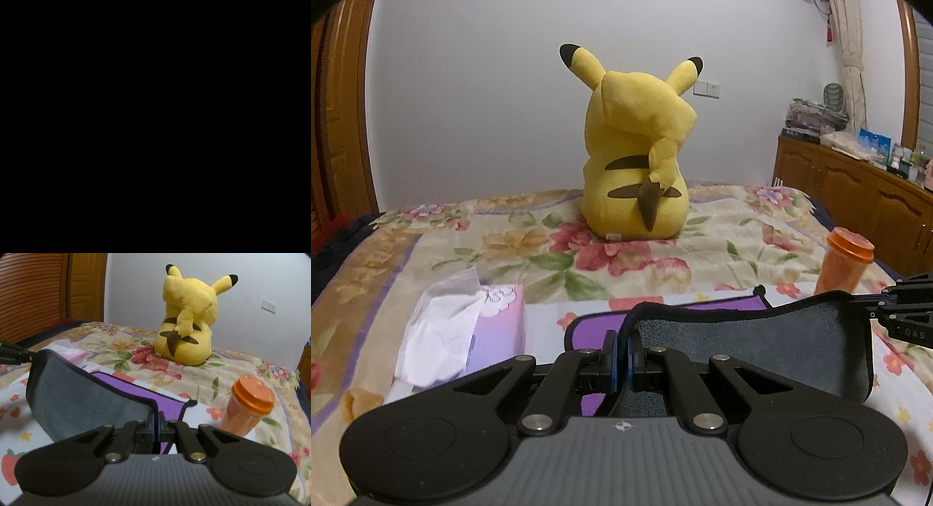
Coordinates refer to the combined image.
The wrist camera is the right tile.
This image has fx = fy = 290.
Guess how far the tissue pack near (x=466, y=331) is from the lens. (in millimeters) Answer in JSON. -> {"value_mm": 232}
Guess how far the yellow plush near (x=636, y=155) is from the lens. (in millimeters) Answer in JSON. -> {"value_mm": 537}
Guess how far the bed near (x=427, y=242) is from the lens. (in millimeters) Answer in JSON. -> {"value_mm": 522}
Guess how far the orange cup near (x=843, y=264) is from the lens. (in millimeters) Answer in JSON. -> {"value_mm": 320}
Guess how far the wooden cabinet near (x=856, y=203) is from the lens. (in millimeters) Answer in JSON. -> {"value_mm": 1104}
